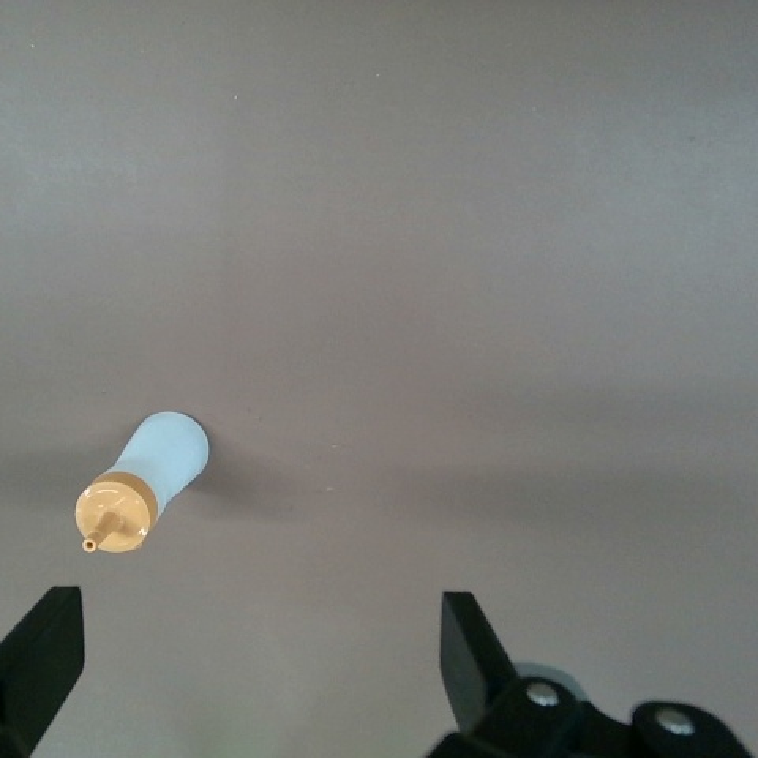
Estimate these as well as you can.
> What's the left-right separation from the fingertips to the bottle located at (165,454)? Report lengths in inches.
3.9 in left
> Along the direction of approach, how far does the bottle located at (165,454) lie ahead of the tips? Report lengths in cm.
31.9 cm
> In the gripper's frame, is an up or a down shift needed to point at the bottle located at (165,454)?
down
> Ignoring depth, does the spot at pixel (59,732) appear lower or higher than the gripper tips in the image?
lower
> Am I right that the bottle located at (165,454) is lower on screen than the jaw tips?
no
